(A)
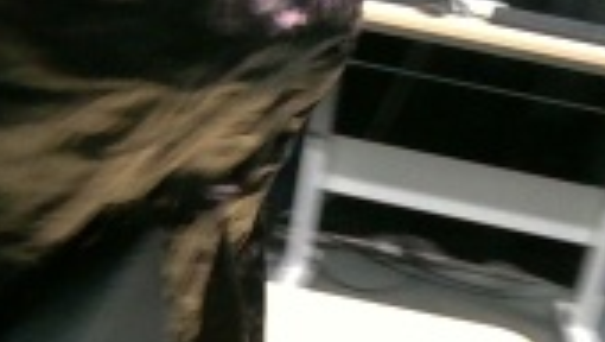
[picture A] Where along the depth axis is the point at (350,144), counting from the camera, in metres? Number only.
1.92
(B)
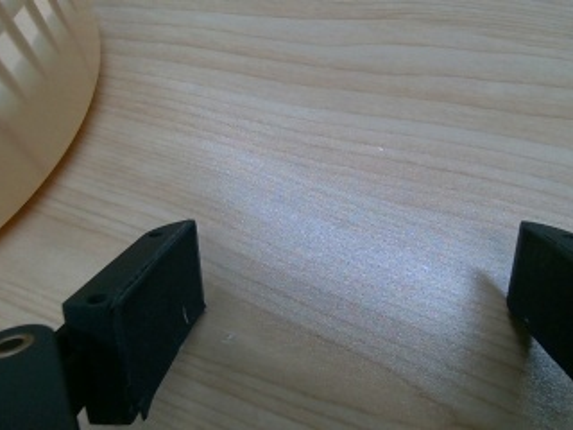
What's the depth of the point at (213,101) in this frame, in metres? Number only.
0.14
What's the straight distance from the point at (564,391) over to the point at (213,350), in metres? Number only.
0.09
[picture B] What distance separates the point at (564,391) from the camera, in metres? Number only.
0.09
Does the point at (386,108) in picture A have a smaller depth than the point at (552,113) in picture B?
No
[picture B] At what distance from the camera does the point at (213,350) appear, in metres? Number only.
0.10
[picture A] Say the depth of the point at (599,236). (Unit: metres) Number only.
1.78
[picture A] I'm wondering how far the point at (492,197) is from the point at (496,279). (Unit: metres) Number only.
0.35
